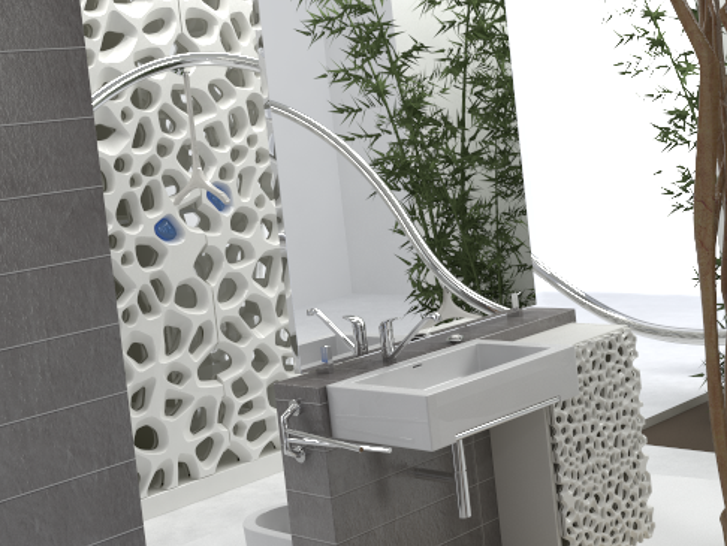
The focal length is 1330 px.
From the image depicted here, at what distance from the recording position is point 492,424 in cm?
367

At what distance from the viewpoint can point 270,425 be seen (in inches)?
266

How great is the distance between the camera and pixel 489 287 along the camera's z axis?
445cm

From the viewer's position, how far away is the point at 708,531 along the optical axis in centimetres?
472

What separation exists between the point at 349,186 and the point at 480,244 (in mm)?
627

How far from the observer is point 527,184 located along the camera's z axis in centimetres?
1169

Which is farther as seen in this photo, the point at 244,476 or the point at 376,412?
the point at 244,476

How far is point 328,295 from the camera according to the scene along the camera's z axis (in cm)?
394

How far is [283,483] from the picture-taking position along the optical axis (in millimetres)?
6551

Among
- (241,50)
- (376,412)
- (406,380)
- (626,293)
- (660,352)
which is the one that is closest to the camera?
(376,412)

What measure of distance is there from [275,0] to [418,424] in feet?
4.17

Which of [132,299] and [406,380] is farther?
[132,299]

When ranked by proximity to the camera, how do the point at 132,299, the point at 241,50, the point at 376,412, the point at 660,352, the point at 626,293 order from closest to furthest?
1. the point at 376,412
2. the point at 132,299
3. the point at 241,50
4. the point at 660,352
5. the point at 626,293

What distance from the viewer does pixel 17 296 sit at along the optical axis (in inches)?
96.1

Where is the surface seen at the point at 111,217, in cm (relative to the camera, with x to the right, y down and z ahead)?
(-114, -25, 607)

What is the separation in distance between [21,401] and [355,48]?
1902mm

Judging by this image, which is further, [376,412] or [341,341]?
[341,341]

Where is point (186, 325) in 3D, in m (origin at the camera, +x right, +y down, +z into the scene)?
(-0.84, 0.25, 6.38)

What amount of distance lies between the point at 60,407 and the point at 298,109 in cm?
157

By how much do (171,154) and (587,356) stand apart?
9.09 feet

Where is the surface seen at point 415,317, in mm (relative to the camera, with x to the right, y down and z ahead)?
(164, 140, 4201)

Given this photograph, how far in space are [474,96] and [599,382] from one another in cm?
102

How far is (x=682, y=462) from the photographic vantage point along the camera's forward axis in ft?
20.0
